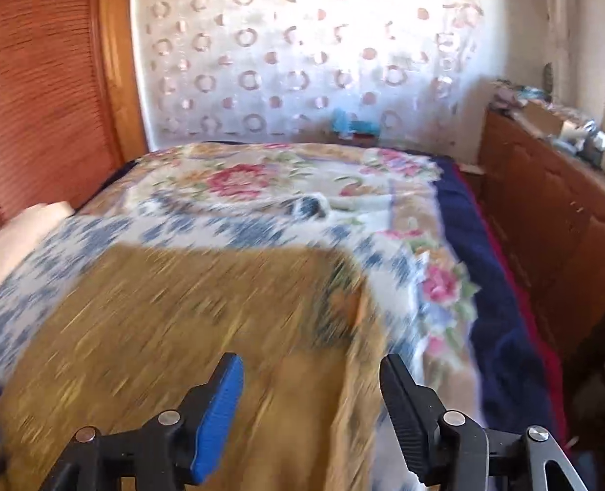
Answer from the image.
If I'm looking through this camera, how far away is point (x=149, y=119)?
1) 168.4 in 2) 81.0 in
2

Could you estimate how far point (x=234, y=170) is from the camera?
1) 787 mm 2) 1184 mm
2

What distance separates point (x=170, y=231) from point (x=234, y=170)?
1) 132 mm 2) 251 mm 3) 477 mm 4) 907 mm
4

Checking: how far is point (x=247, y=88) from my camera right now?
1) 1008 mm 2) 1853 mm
2

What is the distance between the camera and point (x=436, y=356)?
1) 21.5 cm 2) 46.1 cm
2

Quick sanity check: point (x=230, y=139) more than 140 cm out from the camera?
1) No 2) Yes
2

